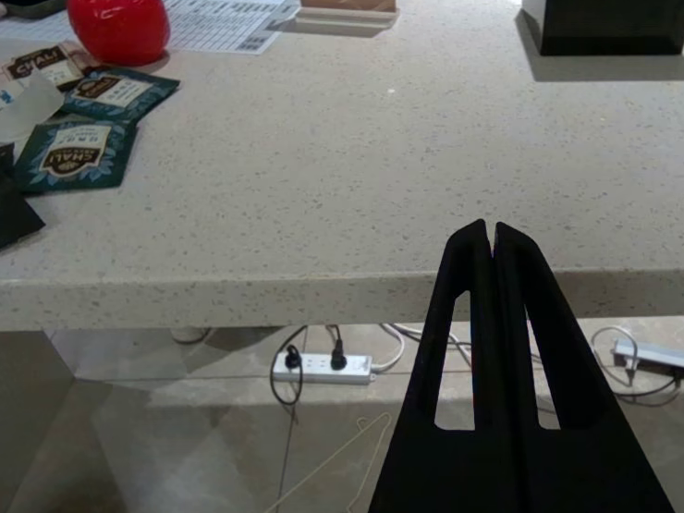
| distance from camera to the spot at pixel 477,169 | 16.7 inches |
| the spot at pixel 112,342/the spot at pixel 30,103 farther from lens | The spot at pixel 112,342 |
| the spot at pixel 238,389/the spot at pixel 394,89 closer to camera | The spot at pixel 394,89 |
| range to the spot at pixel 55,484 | 50.9 inches |
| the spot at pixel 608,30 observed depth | 20.7 inches |
